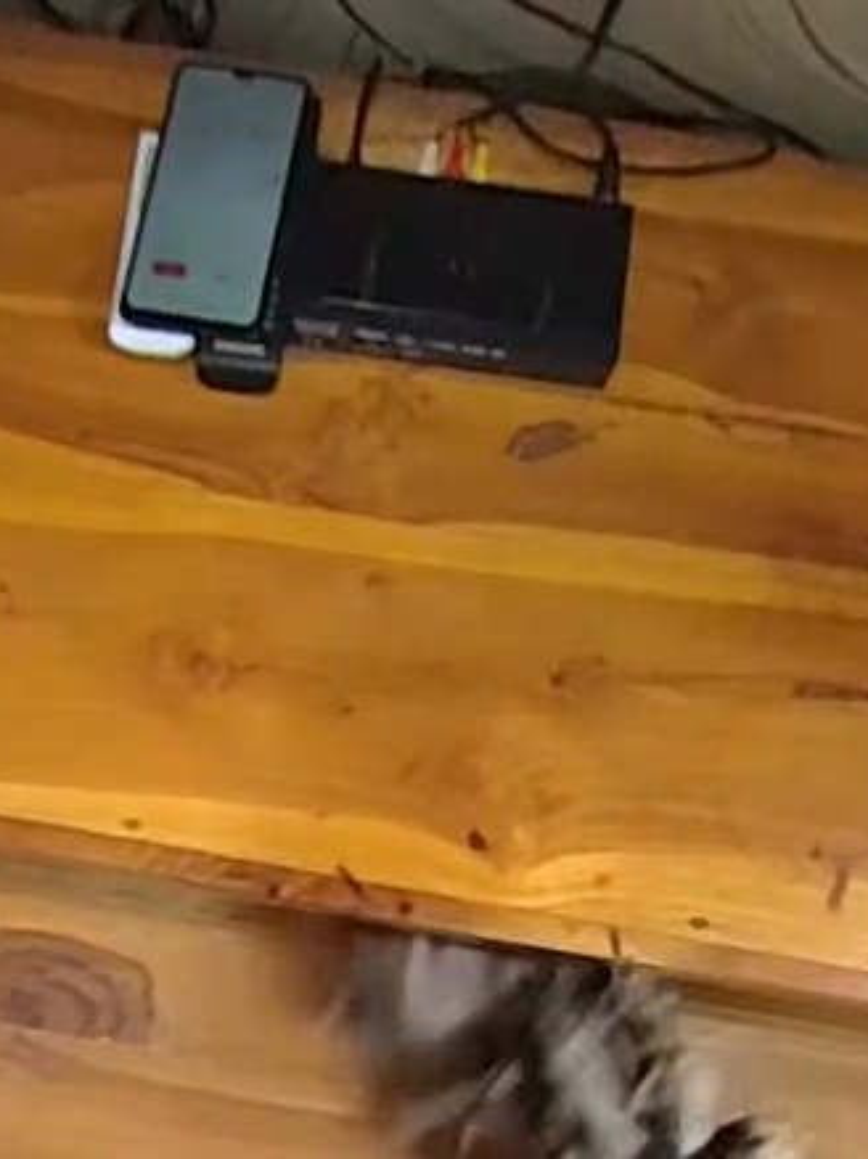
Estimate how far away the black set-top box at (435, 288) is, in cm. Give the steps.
Edges: (287, 248), (625, 295)
Actual size across the line of sight ≈ 17.8 cm
Size in pixels = √((625 − 287)² + (295 − 248)²) = 341 px
Focal length ≈ 1510 px
Distance = focal length × actual size / size in pixels = 1510 × 17.8 / 341 = 78.8 cm
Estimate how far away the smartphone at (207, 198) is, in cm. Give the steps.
Edges: (249, 69), (183, 332)
Actual size across the line of sight ≈ 14.3 cm
Size in pixels = √((249 − 183)² + (332 − 69)²) = 271 px
Distance = focal length × actual size / size in pixels = 1510 × 14.3 / 271 = 79.7 cm
